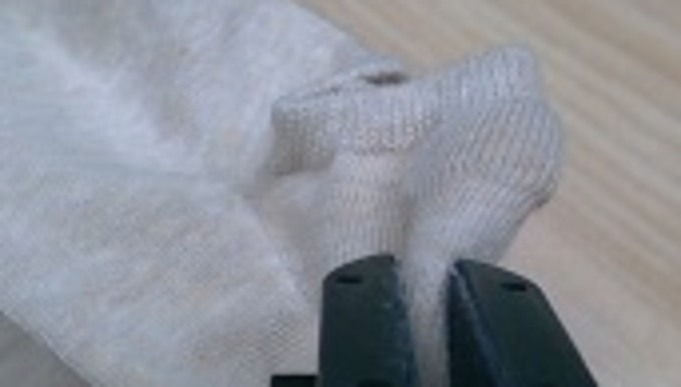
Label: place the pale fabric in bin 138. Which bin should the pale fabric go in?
The pale fabric should go in bin 138.
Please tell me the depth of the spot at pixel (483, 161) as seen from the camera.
Around 10.8cm
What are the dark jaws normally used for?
They are used for gripping and holding objects.
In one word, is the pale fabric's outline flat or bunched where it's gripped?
Bunched
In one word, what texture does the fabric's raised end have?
Ribbed
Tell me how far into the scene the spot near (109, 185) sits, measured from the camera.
Around 12.6cm
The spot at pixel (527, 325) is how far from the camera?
Around 8.5cm
